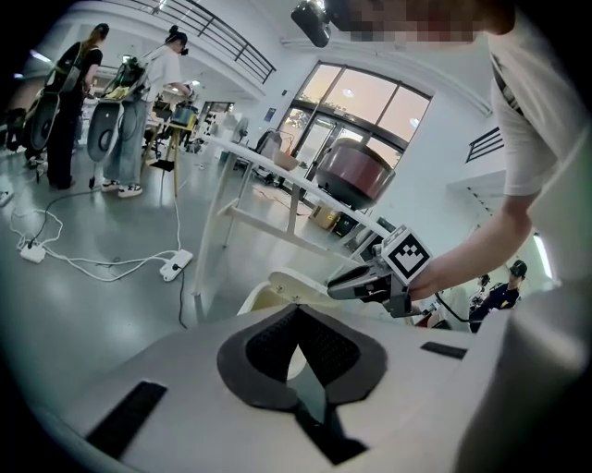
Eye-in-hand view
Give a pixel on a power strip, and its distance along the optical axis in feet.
(174, 267), 2.1 feet

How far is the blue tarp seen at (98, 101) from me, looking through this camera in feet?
Can't see any blue tarp

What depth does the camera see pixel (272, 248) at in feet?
Roughly 4.5 feet

